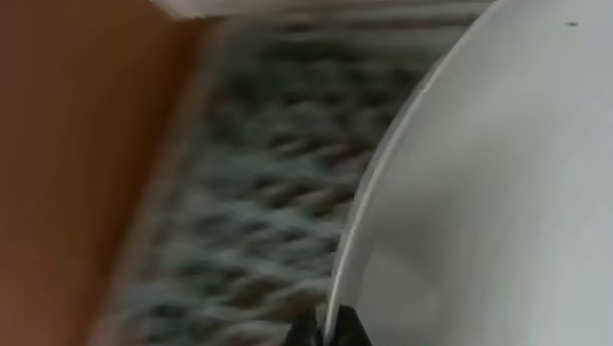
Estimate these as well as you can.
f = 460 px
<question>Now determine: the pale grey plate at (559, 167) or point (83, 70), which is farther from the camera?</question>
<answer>The farther one is point (83, 70).</answer>
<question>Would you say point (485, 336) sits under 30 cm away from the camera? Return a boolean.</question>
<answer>True</answer>
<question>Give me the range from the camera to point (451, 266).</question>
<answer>About 12.1 cm.</answer>
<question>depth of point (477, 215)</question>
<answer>Estimated at 12.1 cm.</answer>
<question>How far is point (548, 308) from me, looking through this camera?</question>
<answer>That's 13.6 cm.</answer>
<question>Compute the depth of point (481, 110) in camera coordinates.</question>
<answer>It's roughly 11.1 cm from the lens.</answer>
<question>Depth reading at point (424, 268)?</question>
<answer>Close to 11.7 cm.</answer>
